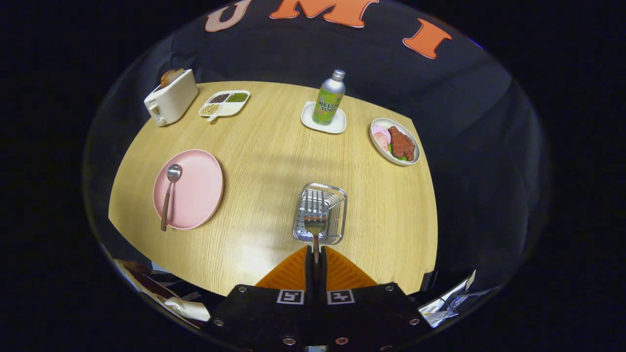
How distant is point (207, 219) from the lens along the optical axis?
254mm

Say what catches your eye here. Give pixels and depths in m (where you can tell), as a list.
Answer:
- spoon (169, 193)
- green soda bottle (329, 100): 0.341 m
- white coaster (336, 126): 0.445 m
- divided snack dish (224, 103): 0.389 m
- white toaster (170, 98)
- wire cutlery holder (337, 215)

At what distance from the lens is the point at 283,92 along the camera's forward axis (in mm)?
488

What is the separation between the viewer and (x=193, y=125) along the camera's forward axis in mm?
354

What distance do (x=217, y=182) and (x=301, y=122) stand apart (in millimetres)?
292

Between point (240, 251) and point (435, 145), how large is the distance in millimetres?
1000

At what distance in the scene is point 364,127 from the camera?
0.48m

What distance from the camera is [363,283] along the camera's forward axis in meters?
0.08

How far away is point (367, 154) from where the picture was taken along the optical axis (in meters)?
0.43

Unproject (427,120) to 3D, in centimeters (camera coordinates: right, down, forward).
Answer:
(56.0, -36.2, 60.5)

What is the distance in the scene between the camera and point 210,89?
43.2cm

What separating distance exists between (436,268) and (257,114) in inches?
30.71

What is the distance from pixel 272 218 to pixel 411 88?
756mm

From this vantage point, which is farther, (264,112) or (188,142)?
(264,112)

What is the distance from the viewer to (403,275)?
288 millimetres

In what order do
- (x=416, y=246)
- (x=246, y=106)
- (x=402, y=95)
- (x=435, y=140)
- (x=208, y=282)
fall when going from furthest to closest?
1. (x=435, y=140)
2. (x=402, y=95)
3. (x=246, y=106)
4. (x=416, y=246)
5. (x=208, y=282)

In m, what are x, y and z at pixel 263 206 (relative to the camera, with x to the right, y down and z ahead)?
(-0.107, 0.056, 0.312)

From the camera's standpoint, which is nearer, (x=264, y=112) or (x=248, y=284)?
(x=248, y=284)
